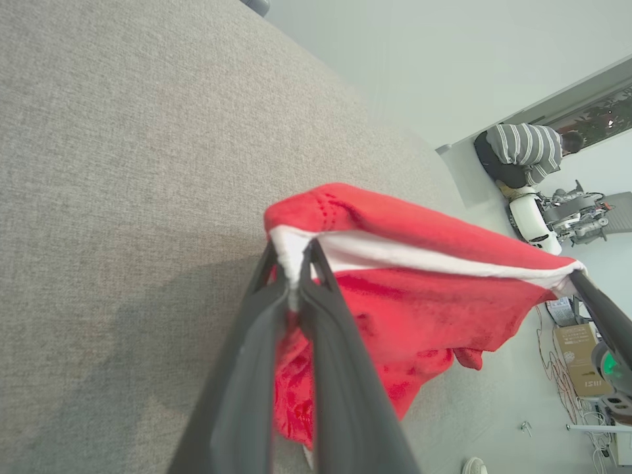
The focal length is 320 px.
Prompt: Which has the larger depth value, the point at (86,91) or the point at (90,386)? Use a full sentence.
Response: As for the point at (86,91) and the point at (90,386), the farther away is the point at (86,91).

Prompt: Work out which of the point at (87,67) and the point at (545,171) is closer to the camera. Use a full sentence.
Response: When the point at (87,67) and the point at (545,171) are compared by distance to the camera, the closer is the point at (87,67).

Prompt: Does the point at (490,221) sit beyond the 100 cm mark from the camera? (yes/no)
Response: yes

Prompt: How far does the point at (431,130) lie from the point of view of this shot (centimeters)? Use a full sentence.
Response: In camera coordinates, the point at (431,130) has a depth of 109.5 cm.

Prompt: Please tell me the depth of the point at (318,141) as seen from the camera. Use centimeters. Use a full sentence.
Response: Looking through the camera, the point at (318,141) is about 29.2 cm away.

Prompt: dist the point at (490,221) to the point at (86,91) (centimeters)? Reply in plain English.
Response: Straight-line distance, the point at (490,221) to the point at (86,91): 246.6 cm.

